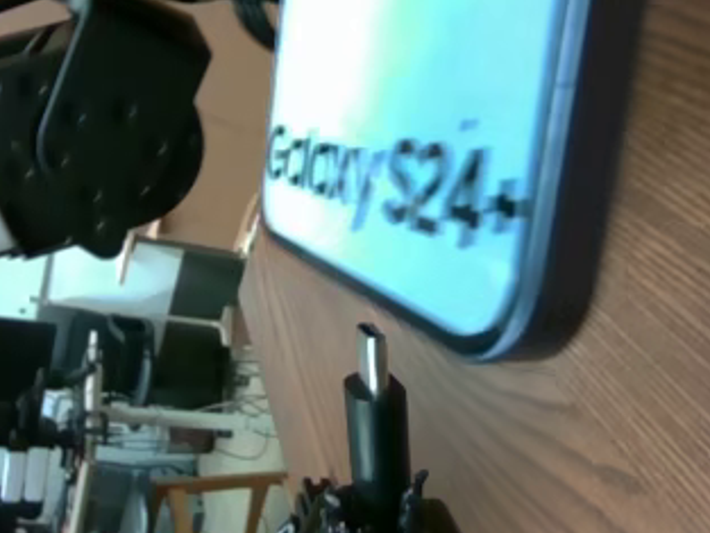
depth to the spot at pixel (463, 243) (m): 0.067
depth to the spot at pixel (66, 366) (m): 3.417
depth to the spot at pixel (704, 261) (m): 0.254
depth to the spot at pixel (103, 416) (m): 3.200
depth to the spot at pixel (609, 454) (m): 0.284
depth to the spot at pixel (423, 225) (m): 0.074
